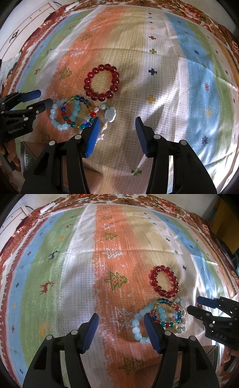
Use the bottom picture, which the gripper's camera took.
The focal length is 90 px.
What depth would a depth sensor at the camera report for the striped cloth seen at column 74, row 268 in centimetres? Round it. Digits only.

16

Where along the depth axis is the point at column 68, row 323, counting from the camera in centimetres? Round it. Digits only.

12

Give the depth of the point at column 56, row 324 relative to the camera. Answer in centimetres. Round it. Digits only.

12

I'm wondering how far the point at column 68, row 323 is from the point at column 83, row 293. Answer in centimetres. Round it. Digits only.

6

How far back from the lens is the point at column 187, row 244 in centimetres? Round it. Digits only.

26

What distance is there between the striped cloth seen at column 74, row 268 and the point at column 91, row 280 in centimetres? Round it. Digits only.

5

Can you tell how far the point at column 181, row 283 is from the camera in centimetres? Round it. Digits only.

18

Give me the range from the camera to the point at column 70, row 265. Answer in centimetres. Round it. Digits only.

16

